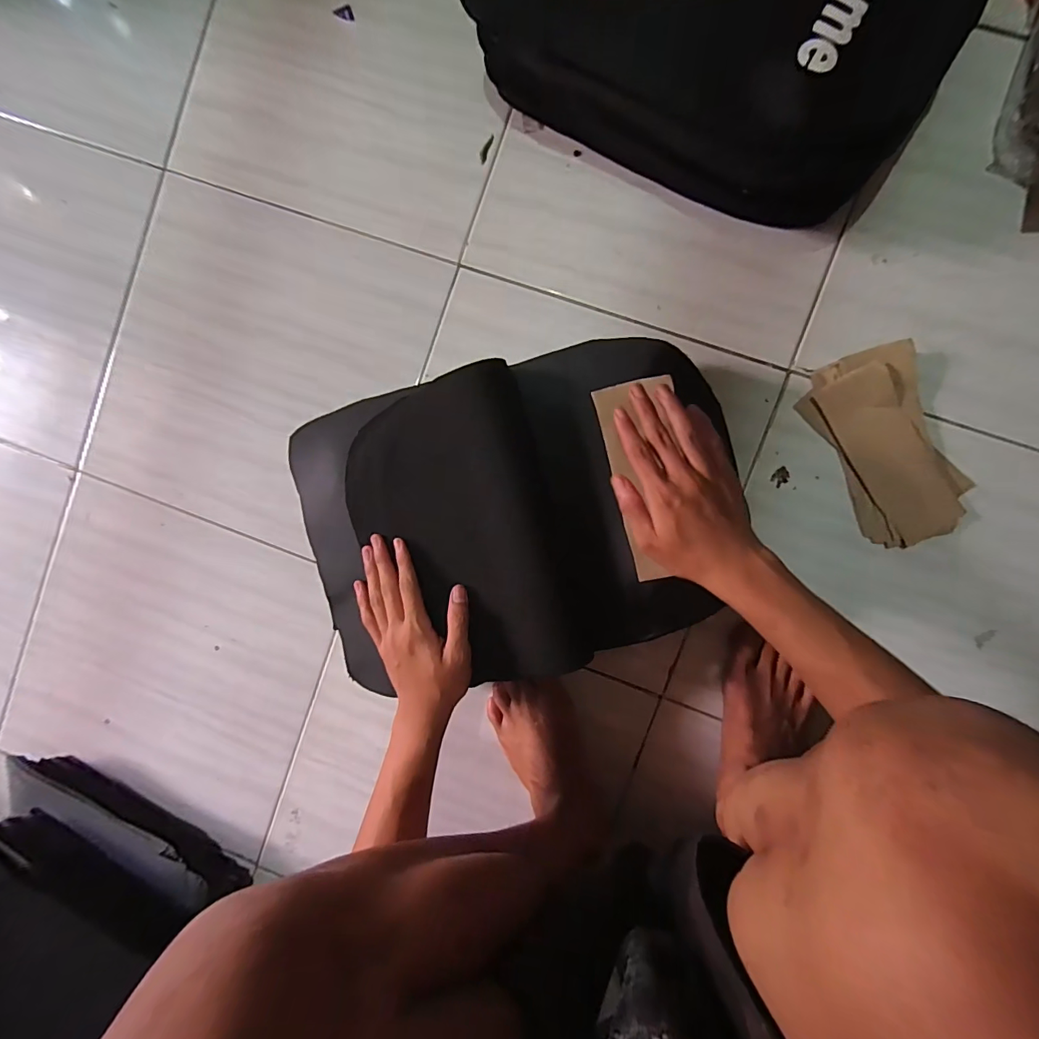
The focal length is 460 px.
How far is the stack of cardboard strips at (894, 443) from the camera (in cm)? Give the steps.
Endpoints: (845, 356), (924, 541)
Actual size ≈ 21.6 cm
Size in the image = √((924 - 845)² + (541 - 356)²) = 201 px
Distance = focal length × actual size / size in the image = 460 × 21.6 / 201 = 49.4 cm
